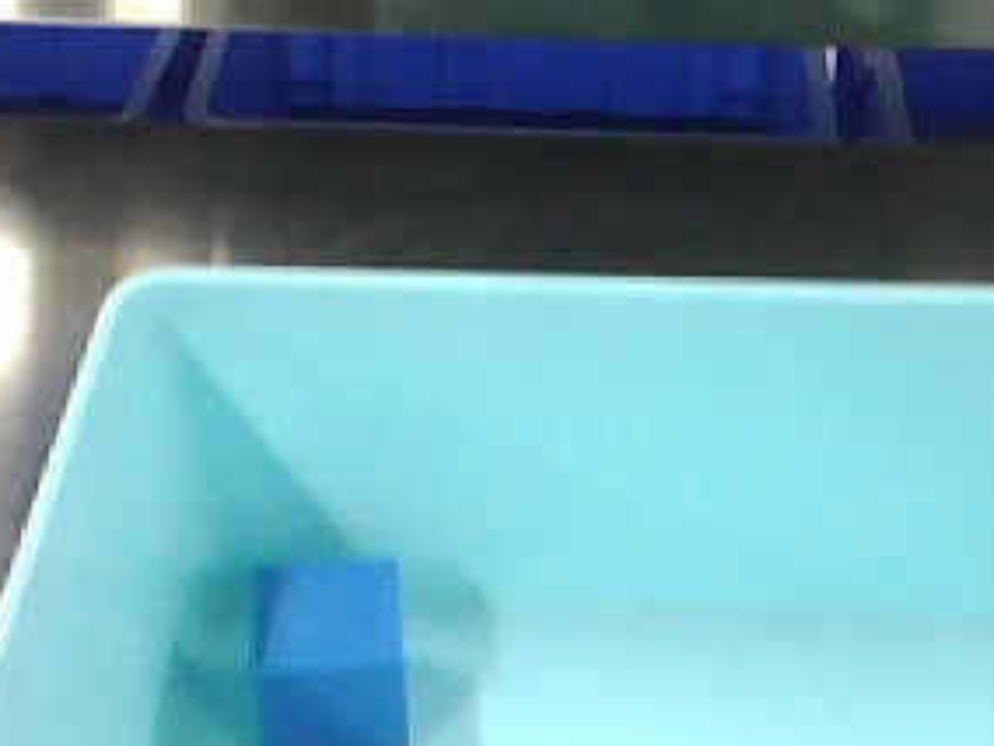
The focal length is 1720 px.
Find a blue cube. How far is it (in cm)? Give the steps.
Pixel: (327, 618)
Opposite edges: (252, 664), (403, 654)
Span in the image = √((403 − 252)² + (664 − 654)²) = 151 px
Real span ≈ 3.4 cm
Distance from the camera = focal length × real span ÷ span in the image = 1720 × 3.4 ÷ 151 = 38.7 cm
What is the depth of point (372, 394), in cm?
41.0
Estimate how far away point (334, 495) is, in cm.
42.9
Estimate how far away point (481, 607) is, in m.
0.447
